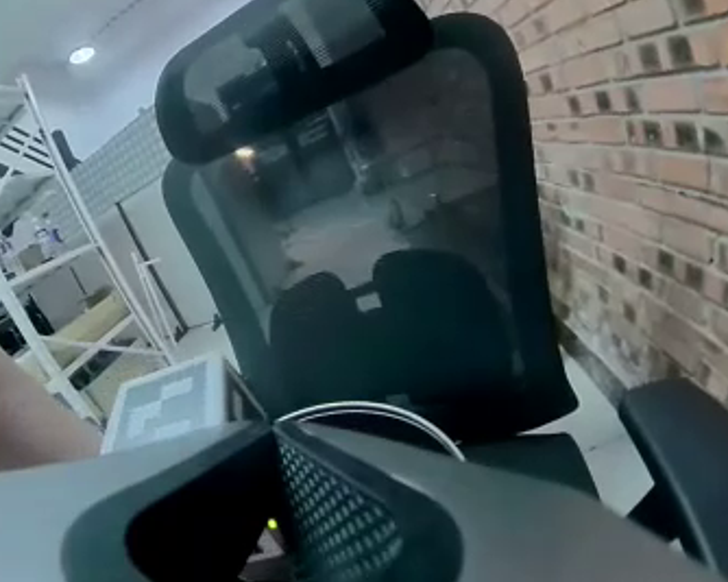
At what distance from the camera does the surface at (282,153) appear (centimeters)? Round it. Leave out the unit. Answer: 37
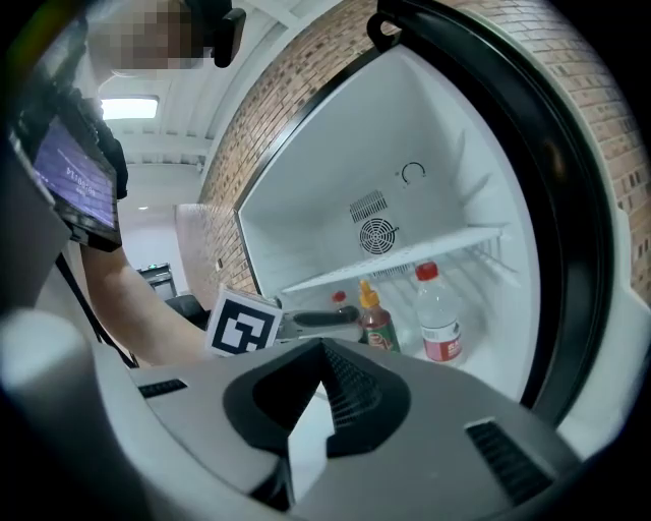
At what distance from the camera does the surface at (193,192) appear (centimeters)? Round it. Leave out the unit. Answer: 159
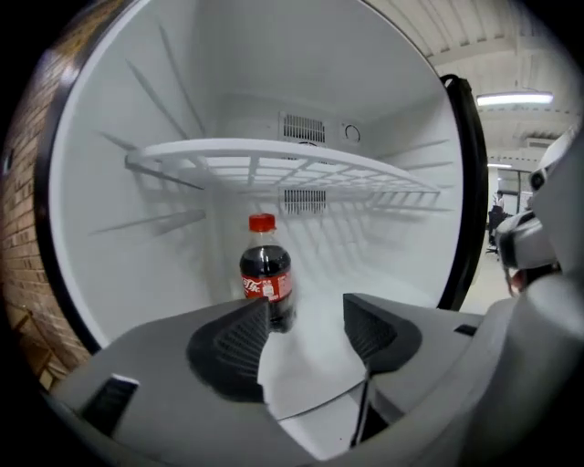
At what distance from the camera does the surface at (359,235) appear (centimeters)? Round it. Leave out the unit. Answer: 33
